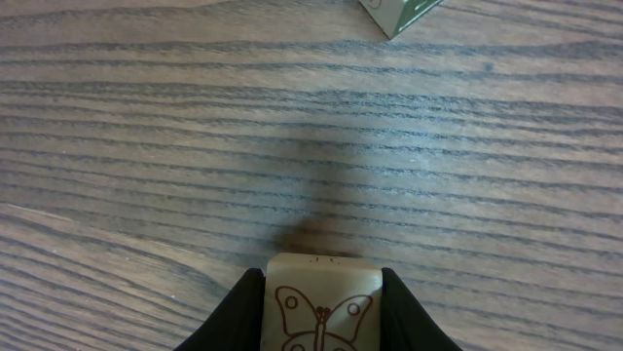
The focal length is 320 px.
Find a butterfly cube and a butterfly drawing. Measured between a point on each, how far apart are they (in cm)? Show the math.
Butterfly cube: pixel (323, 288), depth ≈ 8.0 cm
Butterfly drawing: pixel (321, 328), depth ≈ 7.9 cm
Gap in the image plane ≈ 1.0 cm
Depth gap = 8.0 - 7.9 = 0.1 cm
Total distance = sqrt(gap in the image plane^2 + depth gap^2) = sqrt(1.0^2 + 0.1^2) = 1.0 cm
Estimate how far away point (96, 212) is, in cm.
13.6
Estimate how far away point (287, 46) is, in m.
0.13
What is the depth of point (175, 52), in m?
0.13
